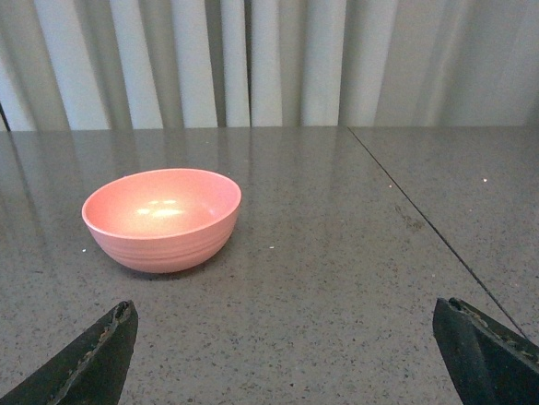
Q: does the bowl near (161, 220) fall within 10 cm of gripper tips
True or false?
A: False
